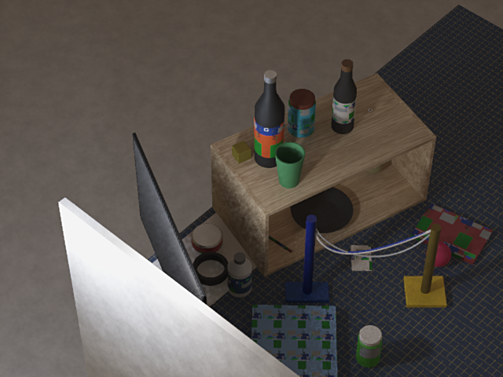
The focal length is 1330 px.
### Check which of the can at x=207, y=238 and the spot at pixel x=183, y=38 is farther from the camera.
spot at pixel x=183, y=38

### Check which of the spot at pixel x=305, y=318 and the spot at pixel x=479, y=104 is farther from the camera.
spot at pixel x=479, y=104

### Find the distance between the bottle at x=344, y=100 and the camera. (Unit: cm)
342

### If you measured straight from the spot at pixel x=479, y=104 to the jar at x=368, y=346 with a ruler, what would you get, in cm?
101

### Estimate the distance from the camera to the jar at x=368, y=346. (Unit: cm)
328

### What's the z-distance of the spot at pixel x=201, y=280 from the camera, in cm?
351

